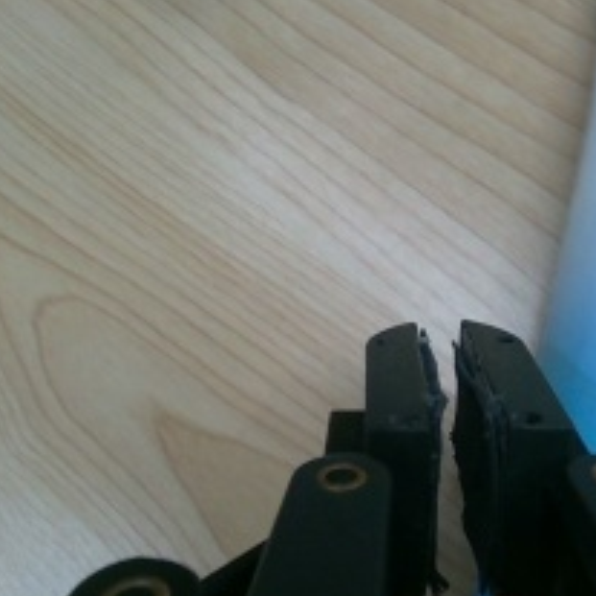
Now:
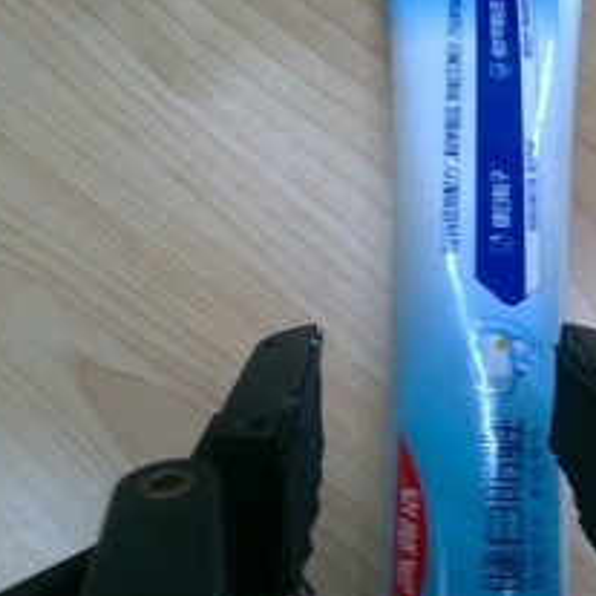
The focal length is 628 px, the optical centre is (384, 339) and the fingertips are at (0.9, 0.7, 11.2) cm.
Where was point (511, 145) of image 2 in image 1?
out of view
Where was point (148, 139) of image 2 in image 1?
[249, 150]
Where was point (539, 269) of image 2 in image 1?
out of view
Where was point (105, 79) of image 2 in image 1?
[199, 84]
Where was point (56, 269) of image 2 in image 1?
[135, 303]
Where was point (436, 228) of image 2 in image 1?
out of view
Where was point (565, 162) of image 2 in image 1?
out of view
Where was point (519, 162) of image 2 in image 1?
out of view
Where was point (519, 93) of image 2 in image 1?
out of view
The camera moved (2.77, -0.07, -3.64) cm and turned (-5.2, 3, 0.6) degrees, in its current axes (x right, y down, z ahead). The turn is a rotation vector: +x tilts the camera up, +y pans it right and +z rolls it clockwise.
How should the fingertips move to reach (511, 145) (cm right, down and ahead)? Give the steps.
Same point in image 1: out of view, so can't triangulate
Depth by eye ≈ 14.4 cm
Right of the camera = (x - centre x) · depth / focal length = (511 - 384) · 14.4 / 628 = 2.9 cm
Down from the camera = (y - centre y) · depth / focal length = (145 - 339) · 14.4 / 628 = -4.4 cm
Offset = (right, down, depth) - fingertips = (2.9, -4.4, 14.4) - (0.9, 0.7, 11.2) = (2.0, -5.1, 3.2) cm
Between the fingers? no
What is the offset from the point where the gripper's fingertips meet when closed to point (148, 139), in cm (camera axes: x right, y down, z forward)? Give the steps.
Same point in image 1: (249, 150)
Lens distortion: small
With the camera's turn undone = (249, 150) rotated by (5.2, -3, -0.6) degrees = (207, 85)
Disparity in x = 207 - 148 = 59 px
Pixels from centre = 207 - 384 = -177 px
Depth = (focal length · move right - pixels from centre · move ahead) / disparity = (628 · 2.77 - (-177) · (-3.64)) / 59 = (1739.56 - 644.28) / 59 = 1095.28 / 59 = 18.6 cm
Right of the camera = (x - centre x) · depth / focal length = (148 - 384) · 18.6 / 628 = -7.0 cm
Down from the camera = (y - centre y) · depth / focal length = (139 - 339) · 18.6 / 628 = -5.9 cm
Offset = (right, down, depth) - fingertips = (-7.0, -5.9, 18.6) - (0.9, 0.7, 11.2) = (-7.9, -6.6, 7.4) cm
Between the fingers? no
